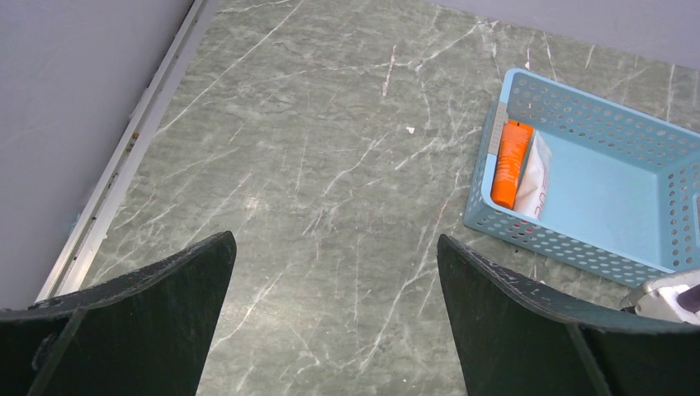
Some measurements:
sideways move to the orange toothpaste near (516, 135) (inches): right 9.3
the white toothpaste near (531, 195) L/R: right
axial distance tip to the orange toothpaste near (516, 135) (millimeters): 306
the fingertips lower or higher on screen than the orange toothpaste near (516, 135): lower
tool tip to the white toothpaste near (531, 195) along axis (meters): 0.206
